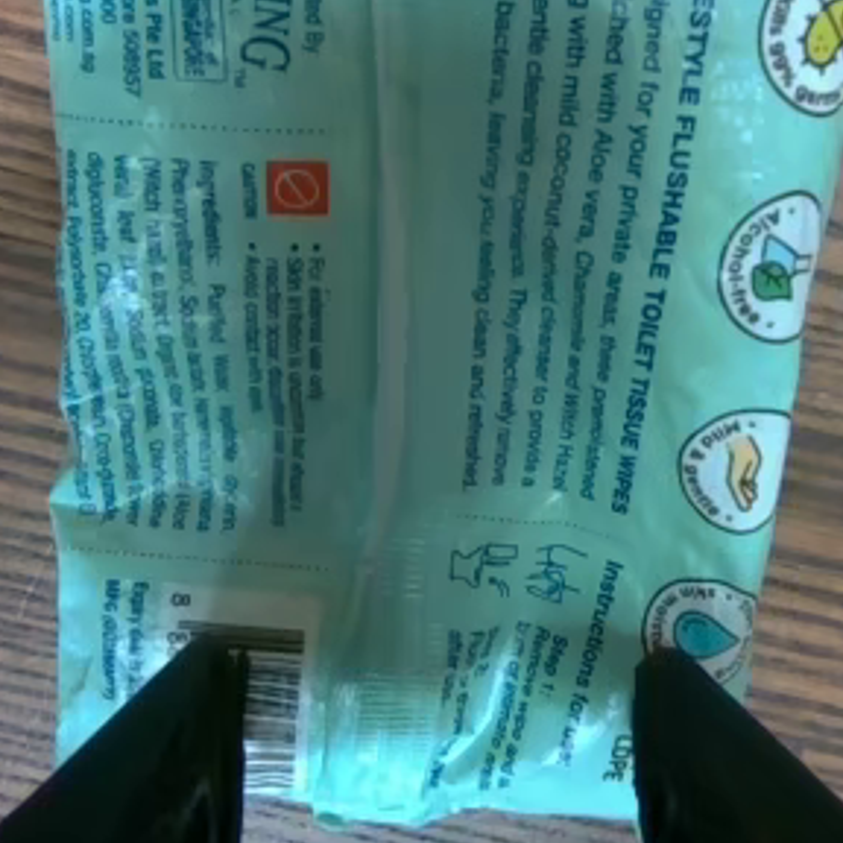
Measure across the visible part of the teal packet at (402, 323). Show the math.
Physical size ≈ 6.5 cm
Opposite edges: (68, 323), (803, 323)
Size in pixels = 803 − 68 = 735 px
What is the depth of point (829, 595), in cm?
11.9
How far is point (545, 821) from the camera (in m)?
0.127
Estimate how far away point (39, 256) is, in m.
0.111
